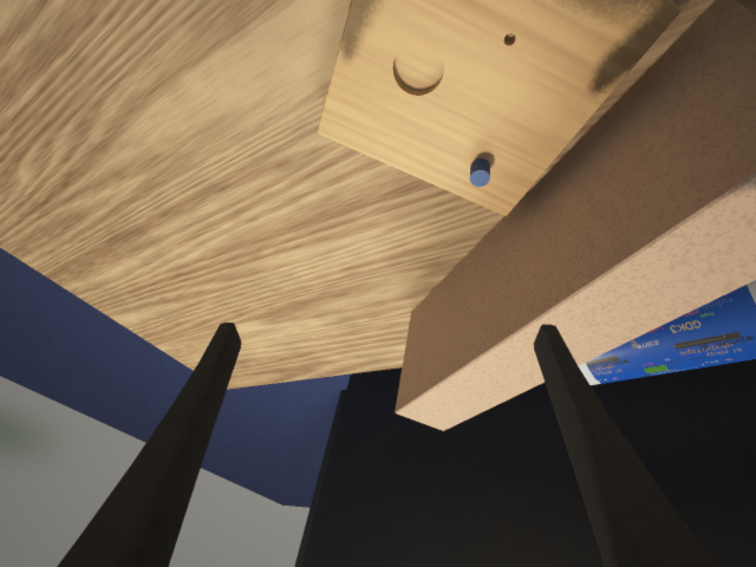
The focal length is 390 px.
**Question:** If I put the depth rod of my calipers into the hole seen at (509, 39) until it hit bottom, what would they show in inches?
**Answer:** 0.2

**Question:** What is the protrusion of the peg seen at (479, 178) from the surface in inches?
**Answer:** 0.4

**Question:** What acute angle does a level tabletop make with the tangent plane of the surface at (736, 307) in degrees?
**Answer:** 47

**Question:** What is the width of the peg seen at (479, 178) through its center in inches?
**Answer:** 0.4

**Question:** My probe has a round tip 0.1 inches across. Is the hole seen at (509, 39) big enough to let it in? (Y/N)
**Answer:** Y

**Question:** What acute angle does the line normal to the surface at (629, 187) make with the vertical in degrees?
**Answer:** 90

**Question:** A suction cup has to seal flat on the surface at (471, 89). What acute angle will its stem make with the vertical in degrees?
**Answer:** 0

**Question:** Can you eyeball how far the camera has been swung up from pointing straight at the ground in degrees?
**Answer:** 50

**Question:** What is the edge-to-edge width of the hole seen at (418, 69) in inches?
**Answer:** 0.9

